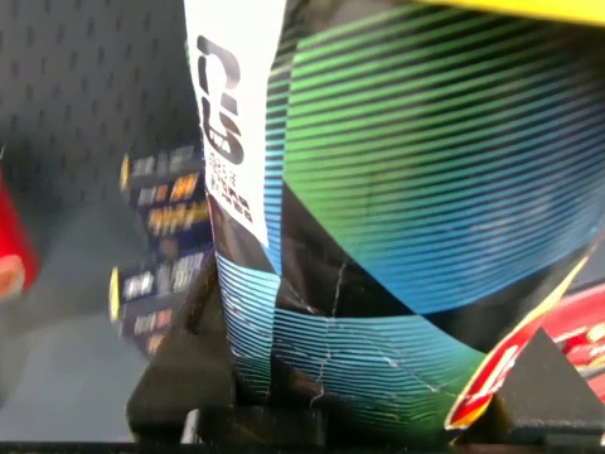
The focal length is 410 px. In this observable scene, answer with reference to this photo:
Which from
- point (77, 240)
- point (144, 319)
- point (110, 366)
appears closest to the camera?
point (144, 319)

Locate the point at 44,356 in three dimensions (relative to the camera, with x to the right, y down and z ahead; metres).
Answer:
(-0.212, 0.106, 0.335)

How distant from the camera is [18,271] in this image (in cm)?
37.0

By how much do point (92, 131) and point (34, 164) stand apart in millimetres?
69

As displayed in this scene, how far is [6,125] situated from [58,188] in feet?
0.258

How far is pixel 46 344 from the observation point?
342 mm

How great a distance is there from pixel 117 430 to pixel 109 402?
0.077 feet

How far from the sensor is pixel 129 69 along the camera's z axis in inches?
14.85

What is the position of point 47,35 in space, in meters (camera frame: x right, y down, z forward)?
(-0.209, -0.157, 0.337)

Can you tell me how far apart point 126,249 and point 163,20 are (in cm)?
21.6

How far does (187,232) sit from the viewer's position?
37.4 centimetres

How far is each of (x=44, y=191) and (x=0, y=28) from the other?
16.3 centimetres

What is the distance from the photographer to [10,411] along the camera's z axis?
30.6 centimetres

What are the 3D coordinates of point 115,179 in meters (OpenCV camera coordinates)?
(-0.205, -0.052, 0.451)

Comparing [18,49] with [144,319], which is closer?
[144,319]

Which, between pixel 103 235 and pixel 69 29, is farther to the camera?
pixel 103 235

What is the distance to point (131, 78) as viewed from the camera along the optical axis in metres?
0.383

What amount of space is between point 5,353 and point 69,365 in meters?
0.059

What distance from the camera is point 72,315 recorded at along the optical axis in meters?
0.360

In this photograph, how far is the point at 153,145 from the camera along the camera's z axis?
43.8 centimetres

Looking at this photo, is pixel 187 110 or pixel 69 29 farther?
pixel 187 110

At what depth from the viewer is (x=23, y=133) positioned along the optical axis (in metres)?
0.387

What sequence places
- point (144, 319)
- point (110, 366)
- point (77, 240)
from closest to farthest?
point (144, 319) < point (110, 366) < point (77, 240)
